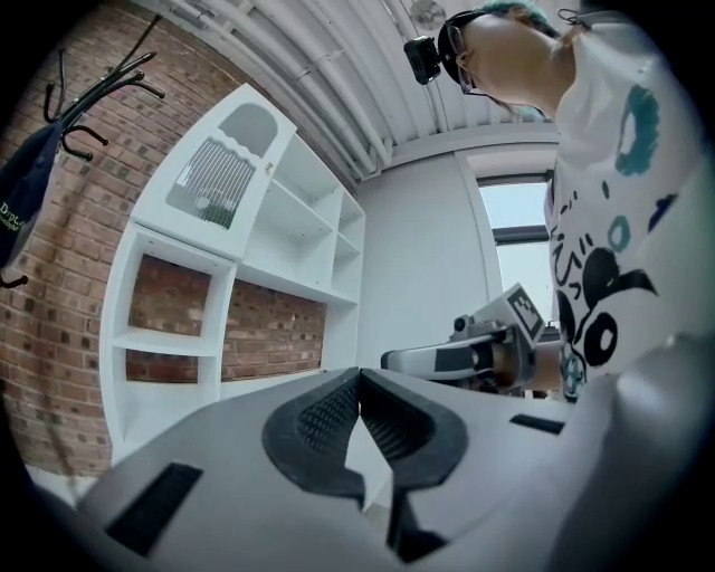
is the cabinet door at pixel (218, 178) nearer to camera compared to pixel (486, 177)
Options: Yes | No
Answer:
Yes
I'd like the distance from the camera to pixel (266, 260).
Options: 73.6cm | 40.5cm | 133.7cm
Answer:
73.6cm
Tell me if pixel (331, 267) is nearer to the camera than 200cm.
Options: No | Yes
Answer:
Yes
